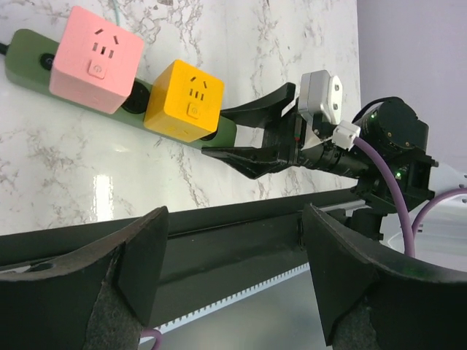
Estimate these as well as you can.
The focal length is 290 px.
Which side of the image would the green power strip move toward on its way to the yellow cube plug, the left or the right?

Right.

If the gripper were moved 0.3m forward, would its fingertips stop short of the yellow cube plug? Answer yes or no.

No.

